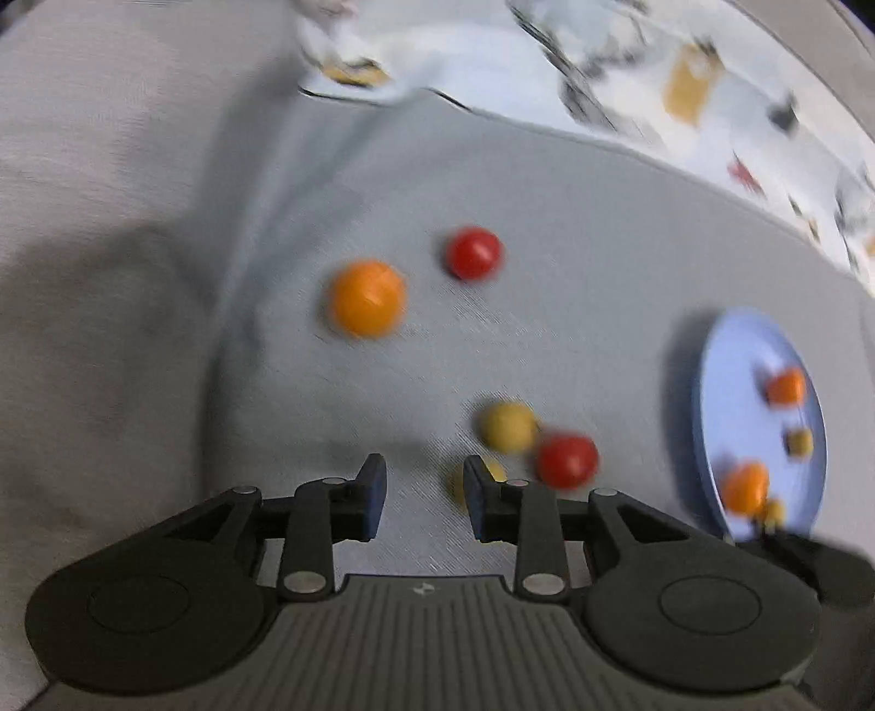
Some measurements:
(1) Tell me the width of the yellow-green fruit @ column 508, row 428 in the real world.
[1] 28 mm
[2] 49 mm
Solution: [1]
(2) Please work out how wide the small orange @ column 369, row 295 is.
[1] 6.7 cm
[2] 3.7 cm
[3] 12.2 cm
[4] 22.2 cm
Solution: [2]
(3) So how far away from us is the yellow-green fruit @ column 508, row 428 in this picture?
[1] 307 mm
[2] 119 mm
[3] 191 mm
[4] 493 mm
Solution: [3]
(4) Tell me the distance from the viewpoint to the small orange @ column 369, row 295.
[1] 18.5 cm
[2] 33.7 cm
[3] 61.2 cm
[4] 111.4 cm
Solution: [1]
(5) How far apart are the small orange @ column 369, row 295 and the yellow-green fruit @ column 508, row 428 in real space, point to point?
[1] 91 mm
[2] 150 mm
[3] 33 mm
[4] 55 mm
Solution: [1]
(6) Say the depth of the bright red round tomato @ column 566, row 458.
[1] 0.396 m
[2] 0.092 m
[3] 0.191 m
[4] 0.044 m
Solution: [3]
